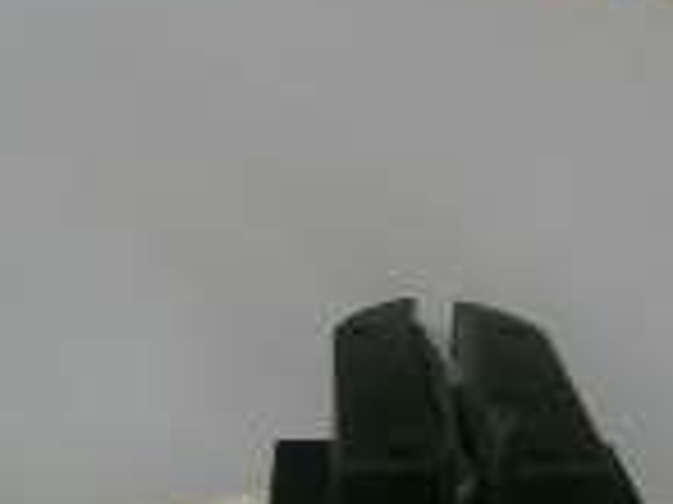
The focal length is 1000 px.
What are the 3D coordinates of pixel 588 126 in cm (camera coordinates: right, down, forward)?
(6.5, -3.2, 26.1)

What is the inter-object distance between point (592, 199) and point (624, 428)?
0.210 ft

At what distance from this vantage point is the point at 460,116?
0.873 ft

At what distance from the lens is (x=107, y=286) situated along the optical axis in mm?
235

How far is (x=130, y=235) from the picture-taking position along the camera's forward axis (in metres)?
0.24

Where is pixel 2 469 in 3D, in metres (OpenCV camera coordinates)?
(-0.070, 0.046, 0.205)

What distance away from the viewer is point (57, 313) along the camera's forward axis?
231 mm

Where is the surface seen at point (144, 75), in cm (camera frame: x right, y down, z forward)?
(-5.4, -4.9, 28.4)

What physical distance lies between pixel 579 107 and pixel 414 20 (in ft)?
0.19

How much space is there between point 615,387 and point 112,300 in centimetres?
11.5

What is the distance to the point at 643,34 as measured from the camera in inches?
11.16

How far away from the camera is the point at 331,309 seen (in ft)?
0.75

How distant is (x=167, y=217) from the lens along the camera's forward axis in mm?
249

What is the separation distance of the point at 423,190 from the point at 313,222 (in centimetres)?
2.9

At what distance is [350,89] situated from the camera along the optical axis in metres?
0.28

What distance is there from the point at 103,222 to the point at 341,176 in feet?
0.20

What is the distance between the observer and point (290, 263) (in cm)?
23.7
